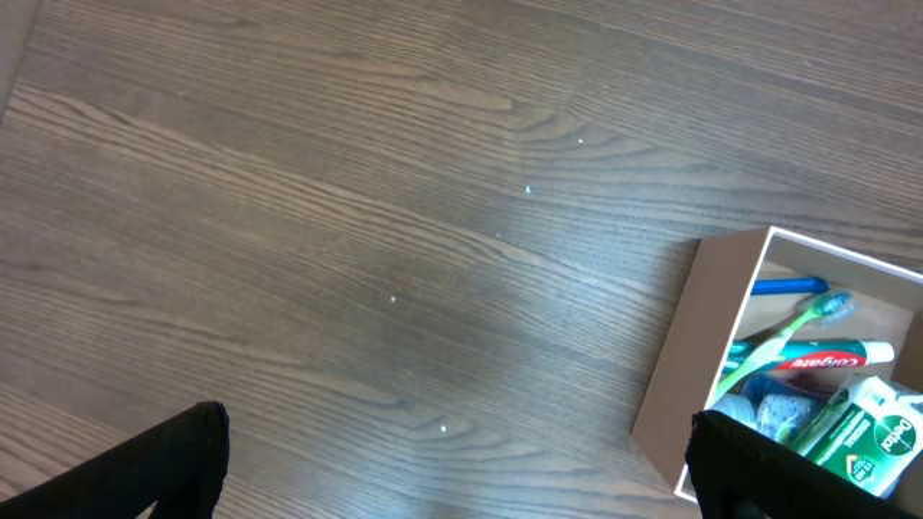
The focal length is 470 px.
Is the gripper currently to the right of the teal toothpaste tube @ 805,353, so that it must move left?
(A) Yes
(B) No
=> B
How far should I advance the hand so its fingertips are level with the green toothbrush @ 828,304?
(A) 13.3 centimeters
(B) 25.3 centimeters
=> B
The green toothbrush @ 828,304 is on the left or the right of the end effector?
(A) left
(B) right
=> B
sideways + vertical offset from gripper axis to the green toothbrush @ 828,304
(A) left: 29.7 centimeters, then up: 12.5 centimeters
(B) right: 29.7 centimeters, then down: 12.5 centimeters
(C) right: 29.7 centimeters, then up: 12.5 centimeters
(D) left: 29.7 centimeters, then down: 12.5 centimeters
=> B
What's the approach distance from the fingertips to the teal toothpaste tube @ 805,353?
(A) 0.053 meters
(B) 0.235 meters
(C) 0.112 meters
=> B
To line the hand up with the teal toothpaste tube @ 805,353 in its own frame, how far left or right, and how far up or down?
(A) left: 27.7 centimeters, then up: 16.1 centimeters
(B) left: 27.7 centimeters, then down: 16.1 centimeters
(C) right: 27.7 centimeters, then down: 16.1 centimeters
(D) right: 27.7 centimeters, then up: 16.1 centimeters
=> C
